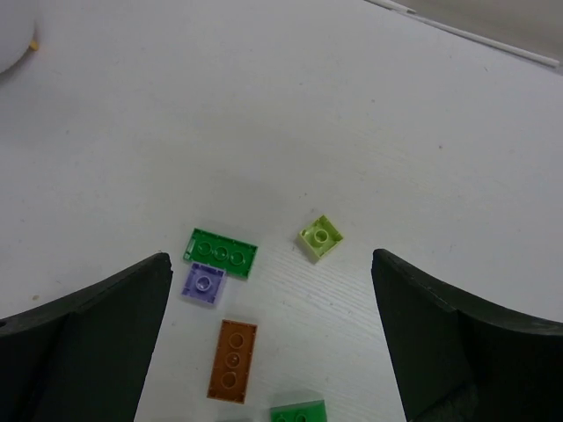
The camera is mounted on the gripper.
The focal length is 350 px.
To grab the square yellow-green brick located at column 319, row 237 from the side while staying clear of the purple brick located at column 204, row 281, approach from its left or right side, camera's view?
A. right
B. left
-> A. right
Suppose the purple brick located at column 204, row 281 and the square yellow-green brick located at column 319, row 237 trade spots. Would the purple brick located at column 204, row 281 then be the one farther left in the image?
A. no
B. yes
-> A. no
